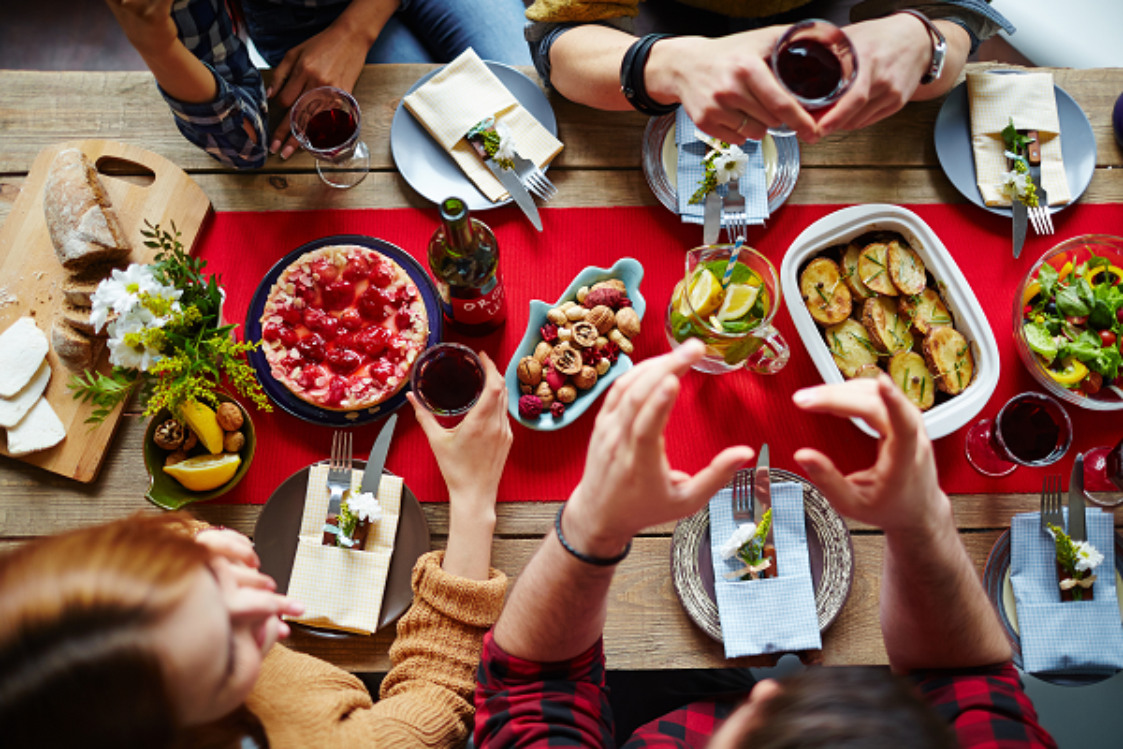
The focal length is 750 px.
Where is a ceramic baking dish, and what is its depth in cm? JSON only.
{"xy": [936, 266], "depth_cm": 99.5}
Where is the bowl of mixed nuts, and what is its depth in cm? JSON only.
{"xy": [575, 345], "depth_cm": 99.2}
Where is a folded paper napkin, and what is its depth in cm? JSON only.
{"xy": [772, 596], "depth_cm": 95.7}
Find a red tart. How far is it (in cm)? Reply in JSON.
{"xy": [343, 328], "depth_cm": 103.3}
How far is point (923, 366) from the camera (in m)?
0.983
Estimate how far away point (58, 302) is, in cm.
103.9
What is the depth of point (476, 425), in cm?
96.0
